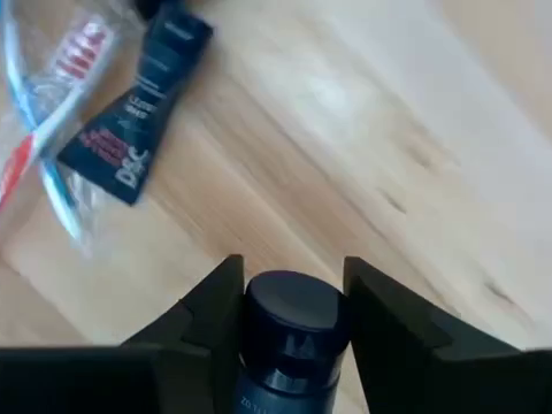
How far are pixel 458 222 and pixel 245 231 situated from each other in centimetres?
11.6

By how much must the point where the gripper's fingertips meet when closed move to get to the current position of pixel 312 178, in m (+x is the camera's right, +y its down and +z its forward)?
(0.014, -0.034, 0.094)

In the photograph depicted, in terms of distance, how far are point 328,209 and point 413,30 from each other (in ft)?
0.336

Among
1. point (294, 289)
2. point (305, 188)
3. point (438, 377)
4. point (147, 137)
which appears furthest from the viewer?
point (305, 188)

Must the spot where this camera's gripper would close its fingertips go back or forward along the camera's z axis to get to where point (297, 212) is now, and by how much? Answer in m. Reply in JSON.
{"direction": "forward", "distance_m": 0.096}

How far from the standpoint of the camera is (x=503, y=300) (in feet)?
0.692

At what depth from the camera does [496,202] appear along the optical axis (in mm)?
205

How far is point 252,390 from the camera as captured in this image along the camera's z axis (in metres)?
0.085

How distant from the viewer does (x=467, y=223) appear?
0.677 ft

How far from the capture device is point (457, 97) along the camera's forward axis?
0.199 meters

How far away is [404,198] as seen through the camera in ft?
0.672

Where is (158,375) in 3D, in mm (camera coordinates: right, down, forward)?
(-13, 18, 39)

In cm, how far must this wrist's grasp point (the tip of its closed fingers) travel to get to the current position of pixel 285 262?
10.0

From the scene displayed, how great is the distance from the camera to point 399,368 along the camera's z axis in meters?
0.071

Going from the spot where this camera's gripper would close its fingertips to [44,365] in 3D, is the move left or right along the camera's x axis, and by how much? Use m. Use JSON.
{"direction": "left", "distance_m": 0.028}

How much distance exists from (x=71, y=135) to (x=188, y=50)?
7.8cm

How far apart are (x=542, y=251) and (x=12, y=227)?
0.973 ft

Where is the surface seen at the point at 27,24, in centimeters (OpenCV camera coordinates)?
(-13.3, -9.8, 19.3)

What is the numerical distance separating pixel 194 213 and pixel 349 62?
0.377 ft

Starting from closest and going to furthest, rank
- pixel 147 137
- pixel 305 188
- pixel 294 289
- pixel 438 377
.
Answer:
pixel 438 377 → pixel 294 289 → pixel 147 137 → pixel 305 188

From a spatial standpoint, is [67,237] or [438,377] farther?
[67,237]

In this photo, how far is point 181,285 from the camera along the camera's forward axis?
210 mm

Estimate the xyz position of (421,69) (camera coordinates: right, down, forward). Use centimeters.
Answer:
(7.5, -7.2, 19.7)

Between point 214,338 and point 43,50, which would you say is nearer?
point 214,338

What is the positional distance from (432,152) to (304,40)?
0.090m

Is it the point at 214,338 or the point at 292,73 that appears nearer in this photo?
the point at 214,338

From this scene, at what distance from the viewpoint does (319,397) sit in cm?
8.6
